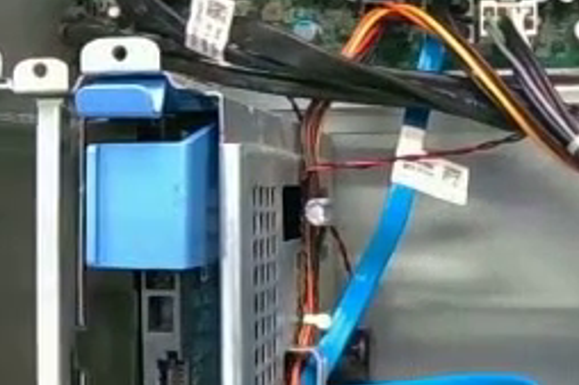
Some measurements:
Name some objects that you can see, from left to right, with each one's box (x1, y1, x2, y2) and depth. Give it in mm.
1. blue plastic latch: [73, 75, 169, 118]; 185 mm
2. blue plastic latch: [84, 128, 217, 271]; 188 mm
3. yellow cable: [383, 2, 577, 169]; 265 mm

